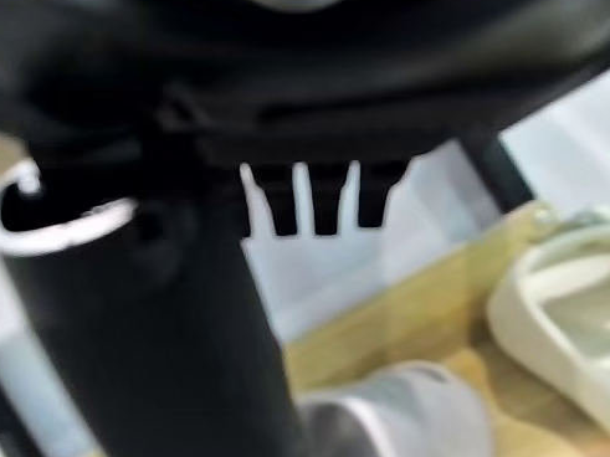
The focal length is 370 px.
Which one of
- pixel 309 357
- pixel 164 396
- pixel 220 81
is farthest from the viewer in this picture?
pixel 309 357

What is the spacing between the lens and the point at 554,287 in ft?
0.601

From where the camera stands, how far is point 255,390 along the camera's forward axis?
7.9cm

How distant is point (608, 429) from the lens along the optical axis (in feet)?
0.460

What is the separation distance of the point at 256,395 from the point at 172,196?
4.6 centimetres

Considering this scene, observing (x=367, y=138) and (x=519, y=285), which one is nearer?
(x=367, y=138)

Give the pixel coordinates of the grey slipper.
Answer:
[403,445]

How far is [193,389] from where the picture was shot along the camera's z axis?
7.1 centimetres

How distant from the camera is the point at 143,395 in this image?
2.69 inches

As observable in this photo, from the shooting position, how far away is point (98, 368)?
0.213 feet

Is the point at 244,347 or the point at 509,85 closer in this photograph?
the point at 509,85

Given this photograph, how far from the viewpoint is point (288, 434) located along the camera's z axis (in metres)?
0.092

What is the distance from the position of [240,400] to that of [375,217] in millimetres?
87

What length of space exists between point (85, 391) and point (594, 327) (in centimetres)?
19.0

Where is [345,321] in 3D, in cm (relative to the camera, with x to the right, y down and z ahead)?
(3.0, 7.0, 27.6)

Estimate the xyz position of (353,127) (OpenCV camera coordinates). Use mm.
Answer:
(8, -16, 59)

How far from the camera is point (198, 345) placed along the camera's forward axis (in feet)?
0.222
